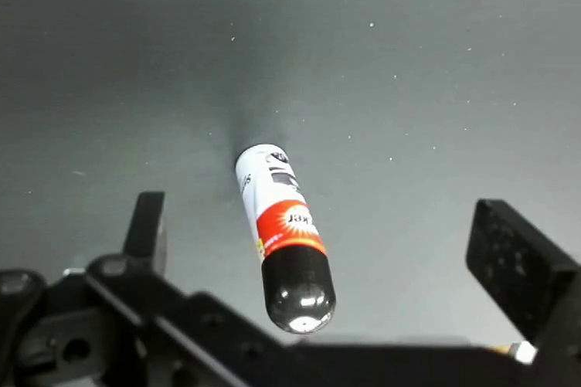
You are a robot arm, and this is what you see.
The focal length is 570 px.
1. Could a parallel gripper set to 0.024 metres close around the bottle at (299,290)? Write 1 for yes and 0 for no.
0
